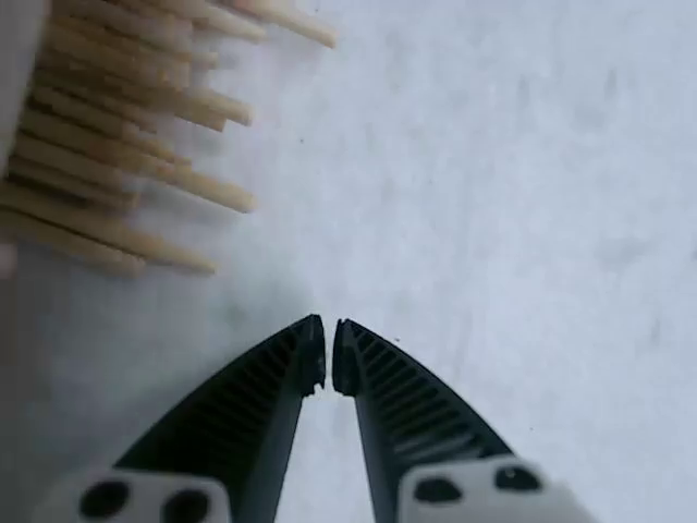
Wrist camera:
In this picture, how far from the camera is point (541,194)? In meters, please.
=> 0.175m.
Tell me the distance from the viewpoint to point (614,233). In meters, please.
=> I'd say 0.184m.
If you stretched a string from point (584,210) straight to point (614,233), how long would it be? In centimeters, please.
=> ~1.6cm
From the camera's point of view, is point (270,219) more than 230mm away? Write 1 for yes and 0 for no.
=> 0
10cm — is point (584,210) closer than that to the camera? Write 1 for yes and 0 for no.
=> 0
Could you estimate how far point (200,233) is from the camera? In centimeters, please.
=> The camera is 14.2cm from point (200,233).
